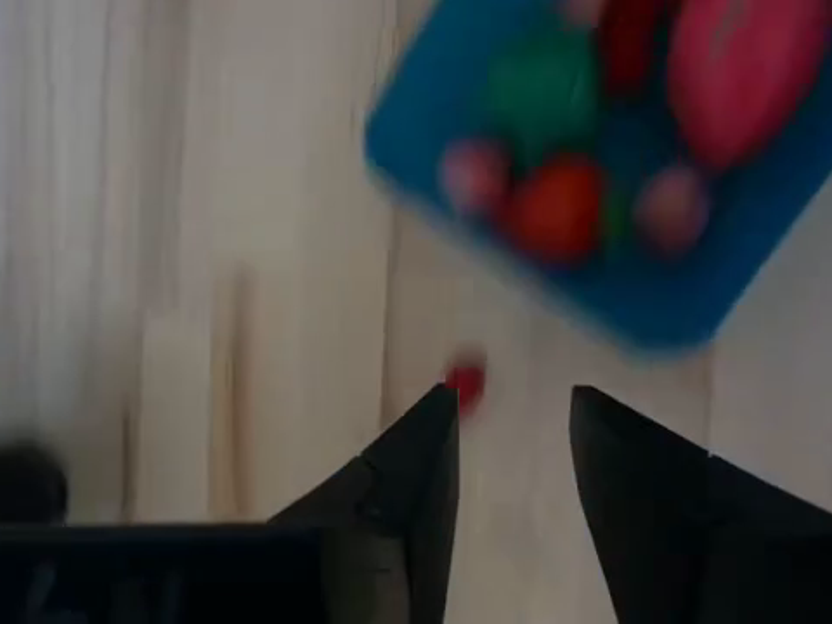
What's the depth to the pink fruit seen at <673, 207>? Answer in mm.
201 millimeters.
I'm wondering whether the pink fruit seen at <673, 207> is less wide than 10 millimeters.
No.
